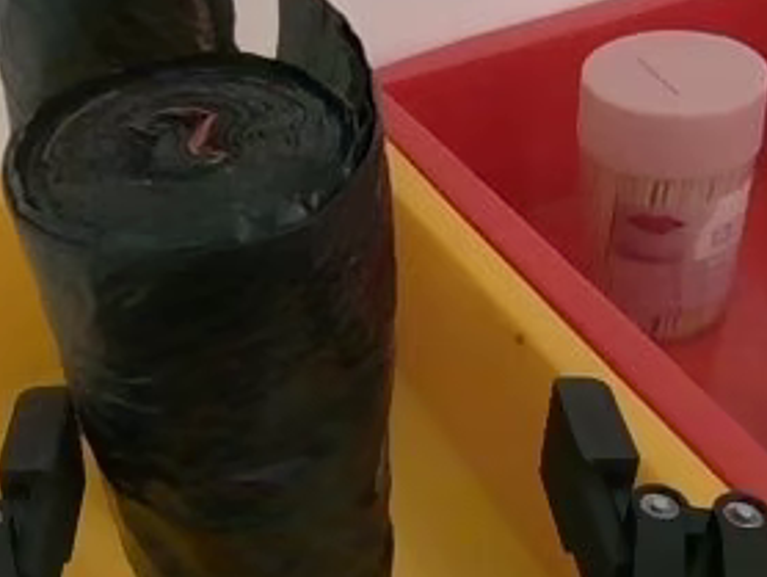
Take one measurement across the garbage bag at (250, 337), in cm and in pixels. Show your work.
True size ≈ 4.5 cm
Opposite edges: (72, 393), (393, 293)
Size in pixels = √((393 − 72)² + (393 − 293)²) = 336 px
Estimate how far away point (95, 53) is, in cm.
21.1
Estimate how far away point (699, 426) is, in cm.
21.9
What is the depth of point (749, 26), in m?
0.386
